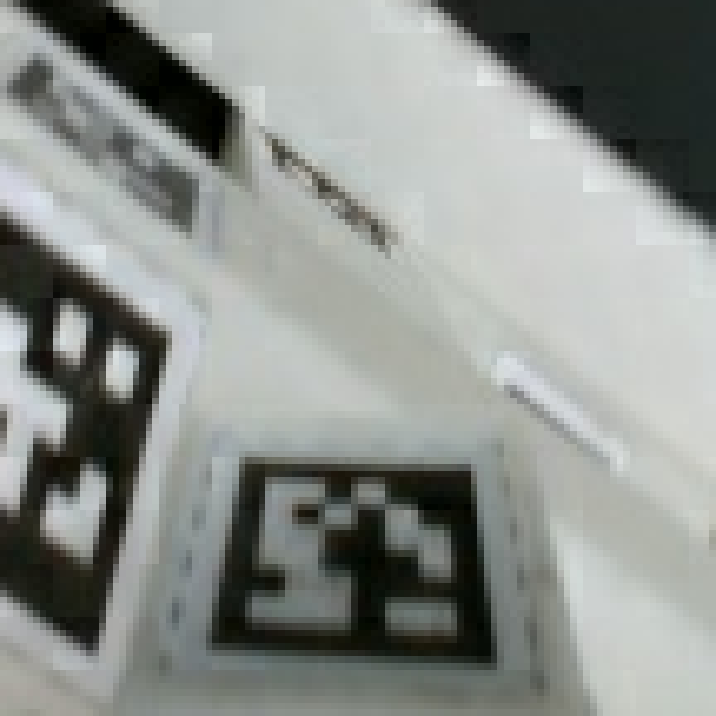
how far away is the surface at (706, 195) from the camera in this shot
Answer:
Depth: 20.6 cm.
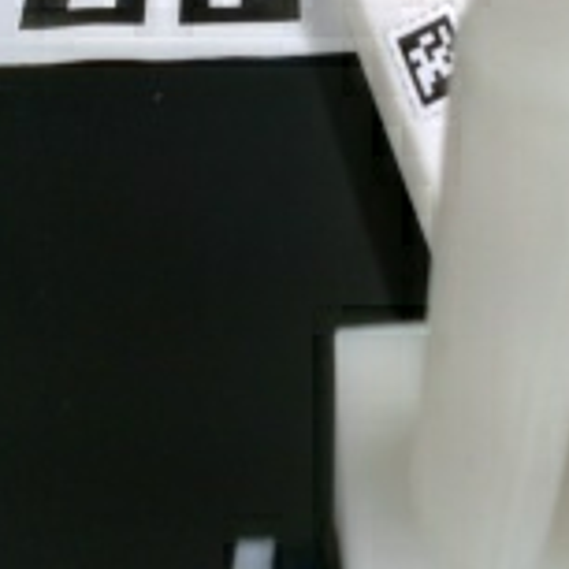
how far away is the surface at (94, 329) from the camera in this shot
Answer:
Depth: 18.6 cm.
